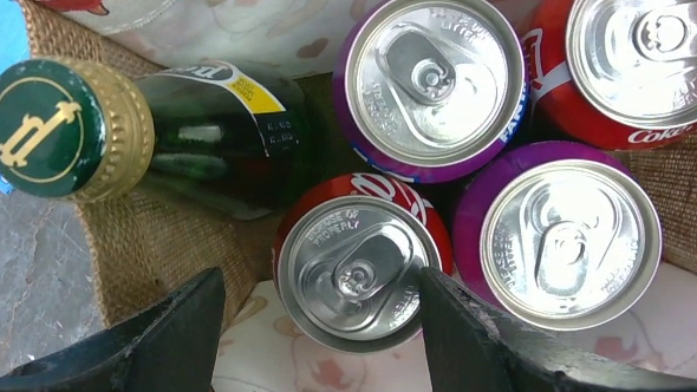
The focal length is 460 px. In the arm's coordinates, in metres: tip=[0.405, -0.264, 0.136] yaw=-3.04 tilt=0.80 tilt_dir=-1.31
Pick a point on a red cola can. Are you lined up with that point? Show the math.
Red cola can: pixel (354, 245)
Where the gripper would land if lowered straight down: (322, 269)
Gap right in the picture ≈ 0.011 m
Gap up in the picture ≈ 0.008 m
Picture right, in the arm's axes = (cos(yaw), sin(yaw)) = (cos(-3.04), sin(-3.04)) = (-0.995, -0.101)
Picture up, in the arm's axes = (-sin(yaw), cos(yaw)) = (0.101, -0.995)
Move = gap right * picture right + gap up * picture up = 0.011 * (-0.995, -0.101) + 0.008 * (0.101, -0.995) = (-0.010, -0.009) m
Target = tip + move = (0.405, -0.264) + (-0.010, -0.009) = (0.395, -0.273) m
Length of the move = sqrt((-0.010)^2 + (-0.009)^2) = 0.013 m
Lined up (within 0.02 m)? 0.013 < 0.02, so yes
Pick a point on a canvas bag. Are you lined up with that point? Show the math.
Canvas bag: pixel (149, 245)
Where the gripper would land if lowered straight down: (322, 269)
Gap right in the picture ≈ -0.055 m
Gap up in the picture ≈ 0.009 m
Picture right, in the arm's axes = (cos(yaw), sin(yaw)) = (cos(-3.04), sin(-3.04)) = (-0.995, -0.101)
Picture up, in the arm's axes = (-sin(yaw), cos(yaw)) = (0.101, -0.995)
Move = gap right * picture right + gap up * picture up = -0.055 * (-0.995, -0.101) + 0.009 * (0.101, -0.995) = (0.056, -0.003) m
Target = tip + move = (0.405, -0.264) + (0.056, -0.003) = (0.461, -0.267) m
Length of the move = sqrt(0.056^2 + (-0.003)^2) = 0.056 m
Lined up (within 0.02 m)? 0.056 >= 0.02, so no
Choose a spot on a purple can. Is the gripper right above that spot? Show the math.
Purple can: pixel (430, 79)
Where the gripper would land if lowered straight down: (322, 269)
Gap right in the picture ≈ 0.034 m
Gap up in the picture ≈ 0.061 m
Picture right, in the arm's axes = (cos(yaw), sin(yaw)) = (cos(-3.04), sin(-3.04)) = (-0.995, -0.101)
Picture up, in the arm's axes = (-sin(yaw), cos(yaw)) = (0.101, -0.995)
Move = gap right * picture right + gap up * picture up = 0.034 * (-0.995, -0.101) + 0.061 * (0.101, -0.995) = (-0.028, -0.064) m
Target = tip + move = (0.405, -0.264) + (-0.028, -0.064) = (0.377, -0.328) m
Length of the move = sqrt((-0.028)^2 + (-0.064)^2) = 0.070 m
Lined up (within 0.02 m)? 0.070 >= 0.02, so no
